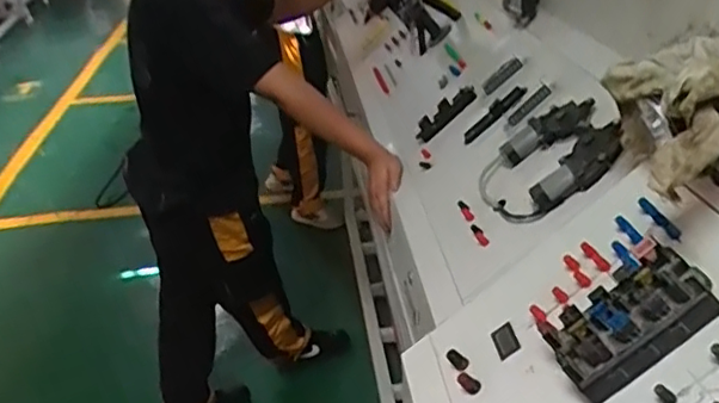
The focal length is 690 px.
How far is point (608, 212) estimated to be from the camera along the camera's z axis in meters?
0.80

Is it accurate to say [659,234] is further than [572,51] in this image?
No

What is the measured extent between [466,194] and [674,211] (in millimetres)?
403

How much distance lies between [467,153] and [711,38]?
0.57 m

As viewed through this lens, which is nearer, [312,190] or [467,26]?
[467,26]

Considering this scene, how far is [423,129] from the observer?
1.36m

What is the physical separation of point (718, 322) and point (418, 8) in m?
1.17

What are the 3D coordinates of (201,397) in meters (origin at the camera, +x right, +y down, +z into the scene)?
(-0.463, 0.575, 2.021)

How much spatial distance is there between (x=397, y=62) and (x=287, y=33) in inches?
25.60

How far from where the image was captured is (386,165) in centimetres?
134.8

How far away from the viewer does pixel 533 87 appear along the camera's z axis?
48.01 inches

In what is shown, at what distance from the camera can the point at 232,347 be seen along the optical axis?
7.511 ft

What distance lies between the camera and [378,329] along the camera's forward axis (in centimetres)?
225.0

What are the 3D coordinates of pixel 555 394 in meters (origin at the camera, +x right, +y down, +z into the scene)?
(0.201, 0.198, 0.708)

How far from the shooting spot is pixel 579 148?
0.98 meters

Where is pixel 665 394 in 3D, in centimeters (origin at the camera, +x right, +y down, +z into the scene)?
(27.4, 17.3, 61.9)

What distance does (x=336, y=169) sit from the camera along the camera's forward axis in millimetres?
2861

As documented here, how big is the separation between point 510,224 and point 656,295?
14.72 inches

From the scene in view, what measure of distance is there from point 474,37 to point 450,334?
0.89 meters

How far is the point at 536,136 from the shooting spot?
108.3cm

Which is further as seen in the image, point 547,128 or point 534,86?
point 534,86

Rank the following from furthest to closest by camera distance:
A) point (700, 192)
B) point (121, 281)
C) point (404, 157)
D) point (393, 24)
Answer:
1. point (121, 281)
2. point (393, 24)
3. point (404, 157)
4. point (700, 192)

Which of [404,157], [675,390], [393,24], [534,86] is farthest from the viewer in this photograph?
[393,24]
